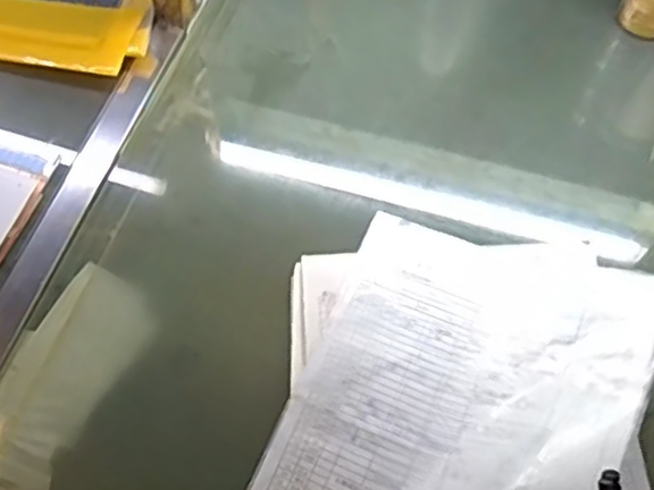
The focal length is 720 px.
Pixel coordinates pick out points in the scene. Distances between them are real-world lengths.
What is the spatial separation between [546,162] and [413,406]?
0.24m

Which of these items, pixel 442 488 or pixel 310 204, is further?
pixel 310 204

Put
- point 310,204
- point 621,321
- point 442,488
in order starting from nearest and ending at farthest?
1. point 442,488
2. point 621,321
3. point 310,204

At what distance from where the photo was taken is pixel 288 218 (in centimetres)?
57.4

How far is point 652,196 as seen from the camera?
23.79 inches

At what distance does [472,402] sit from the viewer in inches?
19.25

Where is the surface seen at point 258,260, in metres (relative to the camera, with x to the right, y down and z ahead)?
(-0.054, 0.013, 0.553)

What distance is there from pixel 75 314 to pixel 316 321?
0.18 m

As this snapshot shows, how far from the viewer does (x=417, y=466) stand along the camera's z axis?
46.7cm

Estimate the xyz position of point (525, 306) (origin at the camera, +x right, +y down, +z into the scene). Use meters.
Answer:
(0.137, 0.046, 0.523)

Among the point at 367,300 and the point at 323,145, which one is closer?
the point at 367,300

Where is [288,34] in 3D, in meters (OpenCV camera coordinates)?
(-0.038, -0.189, 0.682)

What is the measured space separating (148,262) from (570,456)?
1.079ft

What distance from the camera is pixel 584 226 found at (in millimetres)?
587

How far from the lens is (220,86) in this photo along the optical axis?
64.5cm

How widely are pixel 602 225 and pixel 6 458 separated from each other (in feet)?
1.57

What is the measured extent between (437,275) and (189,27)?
32.6 centimetres

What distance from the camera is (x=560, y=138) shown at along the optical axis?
629 millimetres

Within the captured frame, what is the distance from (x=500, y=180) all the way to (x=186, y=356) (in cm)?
28.7

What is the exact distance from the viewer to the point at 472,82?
0.65 meters

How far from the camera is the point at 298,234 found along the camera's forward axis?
56.5cm

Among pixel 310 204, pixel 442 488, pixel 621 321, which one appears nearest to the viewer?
pixel 442 488
